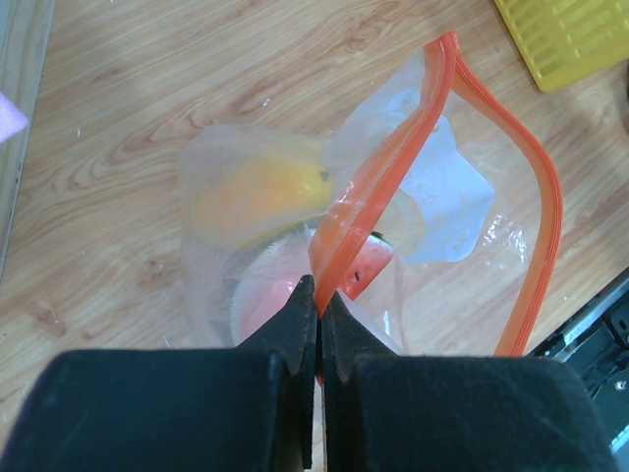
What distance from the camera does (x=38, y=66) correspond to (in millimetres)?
318

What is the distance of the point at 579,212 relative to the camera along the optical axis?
0.414 m

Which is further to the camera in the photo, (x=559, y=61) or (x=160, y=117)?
(x=559, y=61)

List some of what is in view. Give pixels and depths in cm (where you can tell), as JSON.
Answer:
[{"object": "red watermelon slice", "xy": [369, 266]}, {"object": "yellow-orange mango", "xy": [257, 194], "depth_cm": 33.1}]

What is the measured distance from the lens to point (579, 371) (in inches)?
15.62

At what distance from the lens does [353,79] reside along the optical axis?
14.87 inches

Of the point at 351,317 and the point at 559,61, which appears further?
the point at 559,61

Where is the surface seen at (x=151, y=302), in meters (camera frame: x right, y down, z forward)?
(-0.144, 0.053, 0.325)

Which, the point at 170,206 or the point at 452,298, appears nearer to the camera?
the point at 170,206

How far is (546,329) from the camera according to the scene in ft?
1.293

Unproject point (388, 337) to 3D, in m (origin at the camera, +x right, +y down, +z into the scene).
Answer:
(0.064, 0.092, 0.358)

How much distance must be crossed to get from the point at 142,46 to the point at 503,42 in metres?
0.371

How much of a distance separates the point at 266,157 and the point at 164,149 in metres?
0.090

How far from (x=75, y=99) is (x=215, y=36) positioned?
13.6cm

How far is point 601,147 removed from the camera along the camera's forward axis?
1.403ft

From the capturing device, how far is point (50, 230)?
0.315m

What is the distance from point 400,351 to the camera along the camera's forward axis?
359 millimetres
